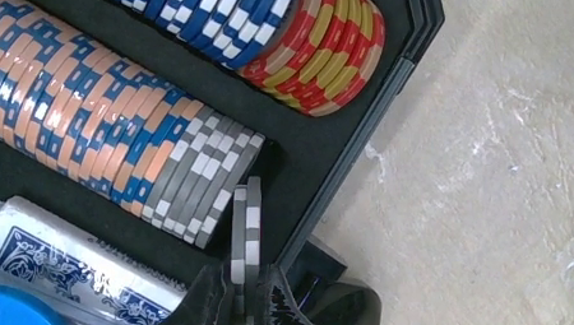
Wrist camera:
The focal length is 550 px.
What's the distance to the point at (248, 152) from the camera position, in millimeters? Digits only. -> 155
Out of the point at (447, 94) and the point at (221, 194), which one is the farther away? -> point at (447, 94)
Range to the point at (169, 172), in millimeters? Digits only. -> 148
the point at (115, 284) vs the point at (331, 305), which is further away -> point at (331, 305)
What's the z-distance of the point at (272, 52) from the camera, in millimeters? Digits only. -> 153
